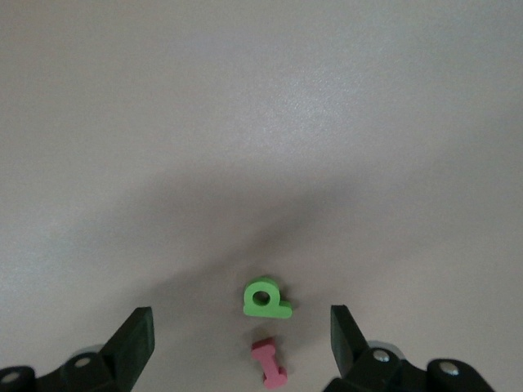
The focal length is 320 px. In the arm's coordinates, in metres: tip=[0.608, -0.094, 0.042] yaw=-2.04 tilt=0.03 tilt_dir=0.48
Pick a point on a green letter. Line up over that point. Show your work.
Green letter: at (265, 298)
Where the gripper would land: (247, 281)
Gap right in the image ~ 0.011 m
Gap up in the image ~ -0.013 m
Image right, in the arm's axes = (cos(yaw), sin(yaw)) = (cos(-2.04), sin(-2.04)) = (-0.452, -0.892)
Image up, in the arm's axes = (-sin(yaw), cos(yaw)) = (0.892, -0.452)
Move = gap right * image right + gap up * image up = 0.011 * (-0.452, -0.892) + (-0.013) * (0.892, -0.452) = (-0.017, -0.004) m
Target = tip + move = (0.608, -0.094) + (-0.017, -0.004) = (0.591, -0.098) m
Distance to move = sqrt((-0.017)**2 + (-0.004)**2) = 0.017 m
Lined up already (within 0.02 m)? 0.017 < 0.02, so yes
